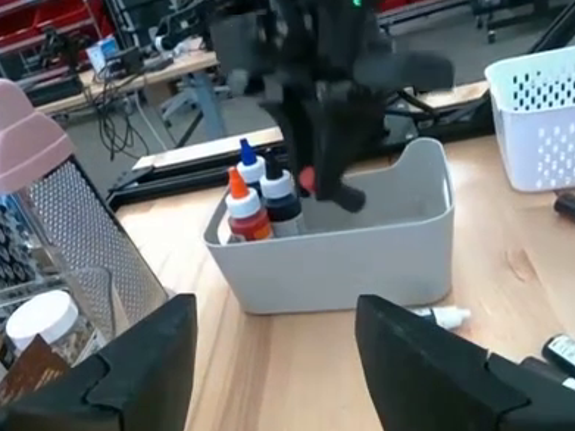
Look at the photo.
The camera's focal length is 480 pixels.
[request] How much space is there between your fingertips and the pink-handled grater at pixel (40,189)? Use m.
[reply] 0.289 metres
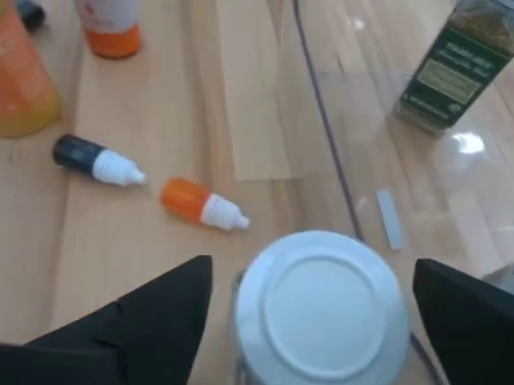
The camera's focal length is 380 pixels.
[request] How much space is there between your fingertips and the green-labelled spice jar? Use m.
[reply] 0.175 metres
